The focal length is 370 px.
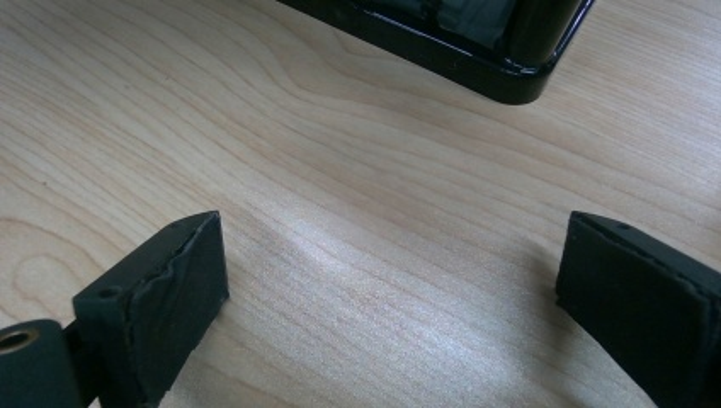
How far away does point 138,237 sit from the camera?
104 mm

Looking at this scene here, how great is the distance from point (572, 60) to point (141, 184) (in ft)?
0.511

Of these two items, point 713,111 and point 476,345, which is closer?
point 476,345

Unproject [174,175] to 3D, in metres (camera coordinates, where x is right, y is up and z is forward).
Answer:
(-0.057, 0.009, 0.114)

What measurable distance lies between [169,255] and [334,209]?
52 mm

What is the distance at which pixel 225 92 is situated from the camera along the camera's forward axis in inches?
5.13

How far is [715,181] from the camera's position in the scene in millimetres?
112

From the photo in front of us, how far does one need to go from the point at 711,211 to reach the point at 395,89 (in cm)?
10.3

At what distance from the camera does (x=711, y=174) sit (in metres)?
0.113

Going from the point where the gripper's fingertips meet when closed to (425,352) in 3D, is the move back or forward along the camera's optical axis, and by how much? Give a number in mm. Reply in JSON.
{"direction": "back", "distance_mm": 23}

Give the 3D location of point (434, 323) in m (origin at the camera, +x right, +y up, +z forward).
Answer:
(0.019, -0.030, 0.093)

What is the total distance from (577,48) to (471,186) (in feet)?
0.257

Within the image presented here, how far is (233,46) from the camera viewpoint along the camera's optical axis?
0.141 m

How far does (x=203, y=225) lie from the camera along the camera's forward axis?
0.240 feet

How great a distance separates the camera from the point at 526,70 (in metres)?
0.118

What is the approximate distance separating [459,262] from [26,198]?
0.129m

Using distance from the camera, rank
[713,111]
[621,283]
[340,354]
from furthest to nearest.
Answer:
[713,111] → [340,354] → [621,283]

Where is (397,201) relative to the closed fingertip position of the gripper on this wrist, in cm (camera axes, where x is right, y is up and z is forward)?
(0.2, 0.7, -0.3)

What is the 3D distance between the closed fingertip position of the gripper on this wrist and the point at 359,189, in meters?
0.014

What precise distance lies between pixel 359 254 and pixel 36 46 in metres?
0.151

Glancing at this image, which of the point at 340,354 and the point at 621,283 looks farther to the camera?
the point at 340,354

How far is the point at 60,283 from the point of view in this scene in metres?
0.098

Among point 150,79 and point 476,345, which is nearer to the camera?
point 476,345

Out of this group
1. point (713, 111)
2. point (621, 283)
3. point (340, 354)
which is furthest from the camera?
point (713, 111)

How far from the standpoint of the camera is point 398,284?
0.098m

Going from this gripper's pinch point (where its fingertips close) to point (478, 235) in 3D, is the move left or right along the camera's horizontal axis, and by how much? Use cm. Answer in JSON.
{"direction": "right", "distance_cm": 2.5}

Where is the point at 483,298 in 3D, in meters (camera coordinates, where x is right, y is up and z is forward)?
(0.032, -0.025, 0.096)
